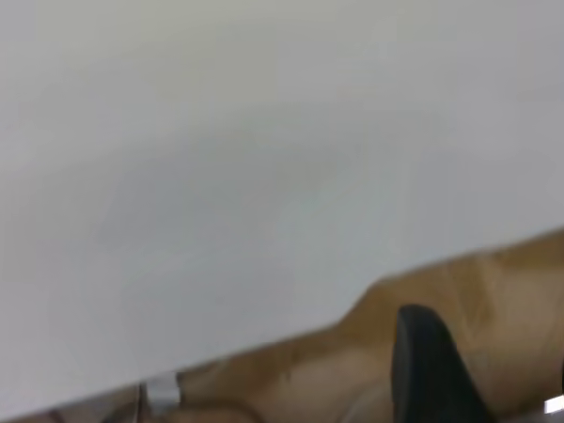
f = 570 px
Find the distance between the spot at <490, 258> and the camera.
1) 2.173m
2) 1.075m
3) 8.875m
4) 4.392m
2) 1.075m
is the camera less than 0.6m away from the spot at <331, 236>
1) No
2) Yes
2) Yes
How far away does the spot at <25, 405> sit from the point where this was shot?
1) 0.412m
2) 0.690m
1) 0.412m
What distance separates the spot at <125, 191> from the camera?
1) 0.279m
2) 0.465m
2) 0.465m
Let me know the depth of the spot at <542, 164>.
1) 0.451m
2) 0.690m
1) 0.451m
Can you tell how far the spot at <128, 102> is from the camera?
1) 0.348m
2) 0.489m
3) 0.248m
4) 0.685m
2) 0.489m
